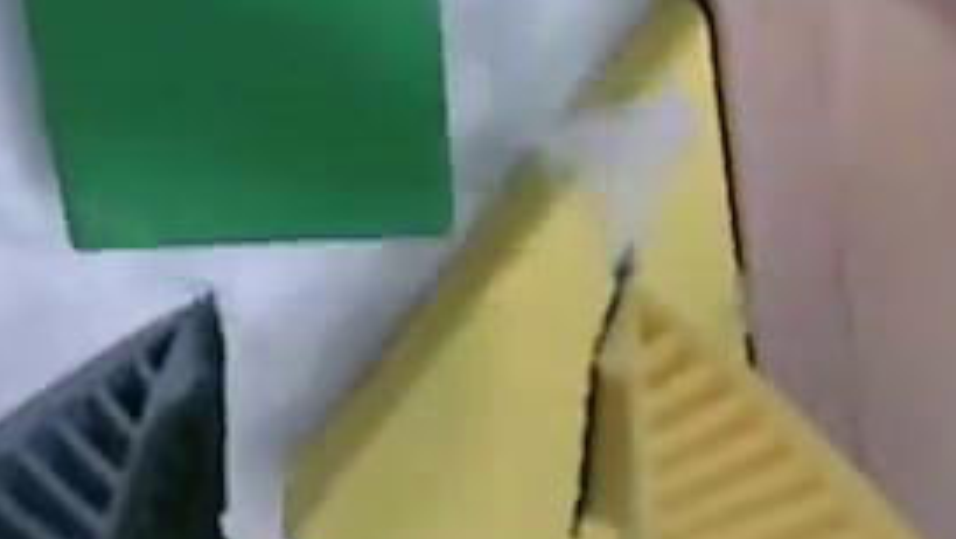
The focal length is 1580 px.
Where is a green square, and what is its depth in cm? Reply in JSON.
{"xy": [236, 12], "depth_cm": 13.8}
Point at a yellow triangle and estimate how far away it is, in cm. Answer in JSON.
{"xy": [439, 484], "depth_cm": 16.0}
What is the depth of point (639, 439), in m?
0.110
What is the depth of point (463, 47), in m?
0.147
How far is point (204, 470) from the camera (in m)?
0.117
